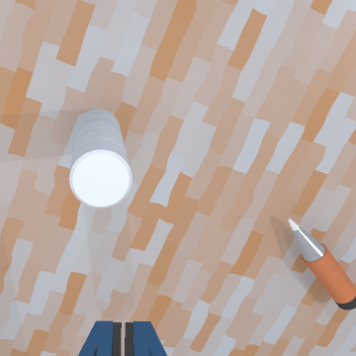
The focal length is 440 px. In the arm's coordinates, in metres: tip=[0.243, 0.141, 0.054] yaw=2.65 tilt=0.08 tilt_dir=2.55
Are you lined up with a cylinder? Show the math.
Cylinder: at (99, 161)
Where the gripper would land: (107, 186)
Gap right in the picture ≈ -0.003 m
Gap up in the picture ≈ 0.012 m
Picture right, in the arm's axes = (cos(yaw), sin(yaw)) = (cos(2.65), sin(2.65)) = (-0.882, 0.472)
Picture up, in the arm's axes = (-sin(yaw), cos(yaw)) = (-0.472, -0.882)
Move = gap right × picture right + gap up × picture up = -0.003 × (-0.882, 0.472) + 0.012 × (-0.472, -0.882) = (-0.003, -0.012) m
New position = tip + move = (0.243, 0.141) + (-0.003, -0.012) = (0.240, 0.129) m
Distance to move = √((-0.003)² + (-0.012)²) = 0.012 m
Lined up (within 0.02 m)? 0.012 < 0.02, so yes
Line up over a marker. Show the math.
Marker: at (326, 269)
Where the gripper would land: (107, 186)
Gap right in the picture ≈ 0.154 m
Gap up in the picture ≈ -0.092 m
Picture right, in the arm's axes = (cos(yaw), sin(yaw)) = (cos(2.65), sin(2.65)) = (-0.882, 0.472)
Picture up, in the arm's axes = (-sin(yaw), cos(yaw)) = (-0.472, -0.882)
Move = gap right × picture right + gap up × picture up = 0.154 × (-0.882, 0.472) + (-0.092) × (-0.472, -0.882) = (-0.092, 0.154) m
New position = tip + move = (0.243, 0.141) + (-0.092, 0.154) = (0.151, 0.295) m
Distance to move = √((-0.092)² + 0.154²) = 0.179 m
Lined up to begin with (within 0.02 m)? 0.179 ≥ 0.02, so no
